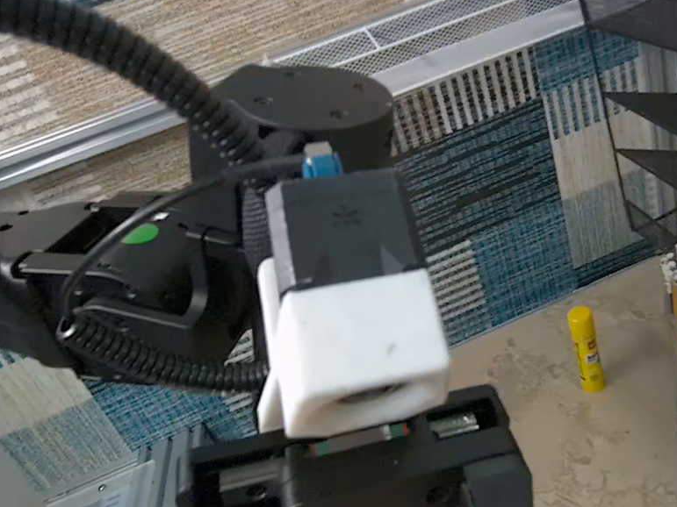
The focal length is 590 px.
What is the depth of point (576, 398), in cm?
66.5
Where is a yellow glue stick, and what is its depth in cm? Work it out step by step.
Pixel: (584, 334)
Opposite edges: (577, 306), (595, 391)
Apparent size = √((595 - 577)² + (391 - 306)²) = 87 px
Actual size ≈ 10.0 cm
Distance from the camera = focal length × actual size / apparent size = 590 × 10.0 / 87 = 67.8 cm
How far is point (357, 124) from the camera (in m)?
0.206
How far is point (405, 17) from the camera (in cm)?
64.7
